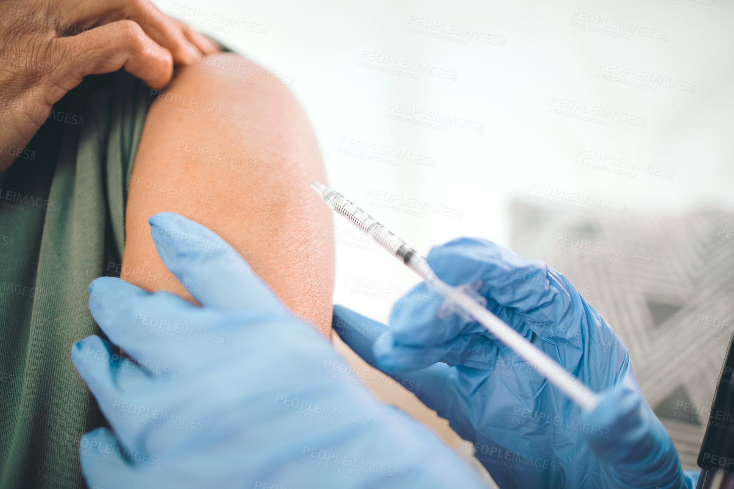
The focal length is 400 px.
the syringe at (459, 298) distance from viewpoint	151 mm
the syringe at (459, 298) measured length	140 mm
